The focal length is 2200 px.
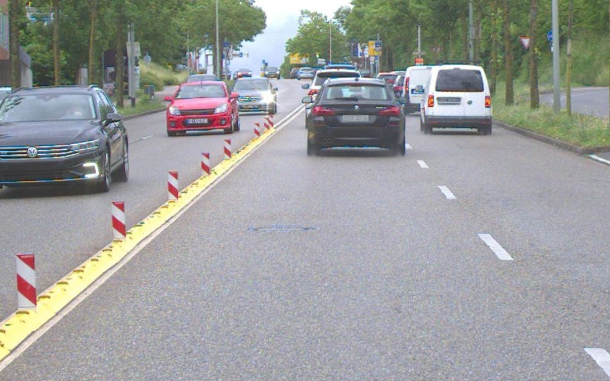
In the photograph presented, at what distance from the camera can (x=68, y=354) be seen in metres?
12.4

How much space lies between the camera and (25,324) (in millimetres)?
13788

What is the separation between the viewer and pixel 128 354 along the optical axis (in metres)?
12.2

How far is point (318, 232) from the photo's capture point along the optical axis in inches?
848

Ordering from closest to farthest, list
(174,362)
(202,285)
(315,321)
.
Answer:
(174,362) → (315,321) → (202,285)

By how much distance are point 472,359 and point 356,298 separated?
3.32 metres

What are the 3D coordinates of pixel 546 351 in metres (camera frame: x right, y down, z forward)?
(1.37, 0.91, 12.51)

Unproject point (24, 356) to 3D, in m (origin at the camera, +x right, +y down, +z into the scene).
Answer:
(-1.53, 0.90, 12.08)

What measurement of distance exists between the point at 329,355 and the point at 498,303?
287 centimetres

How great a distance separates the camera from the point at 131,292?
15.8 m

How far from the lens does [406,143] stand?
40.4 metres

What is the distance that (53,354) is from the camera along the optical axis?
12.4 metres

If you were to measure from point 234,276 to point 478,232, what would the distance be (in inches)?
201

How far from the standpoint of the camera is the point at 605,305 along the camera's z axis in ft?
49.4

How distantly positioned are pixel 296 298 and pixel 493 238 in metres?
5.63

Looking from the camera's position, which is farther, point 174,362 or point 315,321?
point 315,321

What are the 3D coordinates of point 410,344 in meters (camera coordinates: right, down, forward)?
(0.61, 0.88, 12.70)

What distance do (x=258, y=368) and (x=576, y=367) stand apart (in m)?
1.71

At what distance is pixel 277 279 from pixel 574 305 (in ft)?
8.83

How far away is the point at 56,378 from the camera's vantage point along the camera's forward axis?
11.3 metres

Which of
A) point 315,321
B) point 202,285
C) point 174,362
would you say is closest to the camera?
point 174,362
